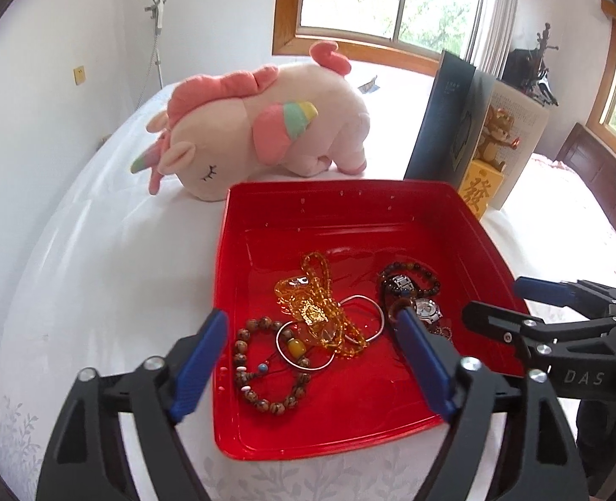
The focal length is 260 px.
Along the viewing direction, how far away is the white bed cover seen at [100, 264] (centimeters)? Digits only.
24.4
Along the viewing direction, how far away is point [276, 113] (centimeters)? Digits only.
24.8
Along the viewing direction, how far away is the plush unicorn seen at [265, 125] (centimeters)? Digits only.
24.8
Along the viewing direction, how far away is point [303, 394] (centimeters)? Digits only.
17.7
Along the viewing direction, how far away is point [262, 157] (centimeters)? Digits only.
25.6
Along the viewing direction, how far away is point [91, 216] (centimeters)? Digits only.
29.4
